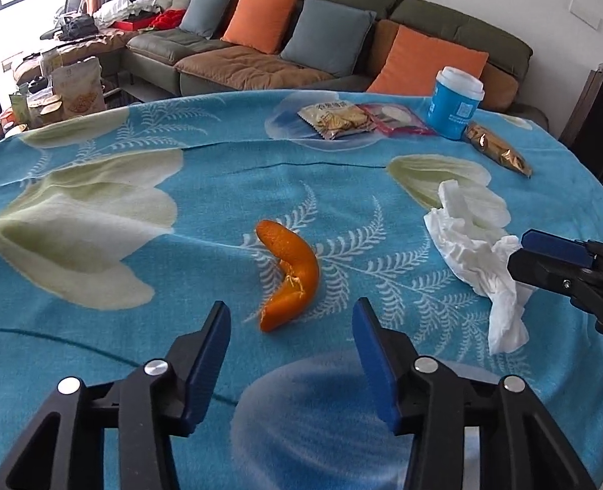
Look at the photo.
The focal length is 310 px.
### I want to know how far point 45,130 is from the camera. A rough figure will do. Don't use digits.
Twenty centimetres.

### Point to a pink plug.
Not in the image.

### Guess how far the blue flowered tablecloth at 86,296 is from the lens. A rough figure will do. Don't use digits.
Thirteen centimetres.

### Along the viewing direction, how far away is the orange peel? A rough figure will do. Don't use digits.
Fifteen centimetres.

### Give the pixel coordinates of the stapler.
Not in the image.

### Point 515,207 is how far from the camera? A rough figure will do. Don't use digits.
Twenty-five centimetres.

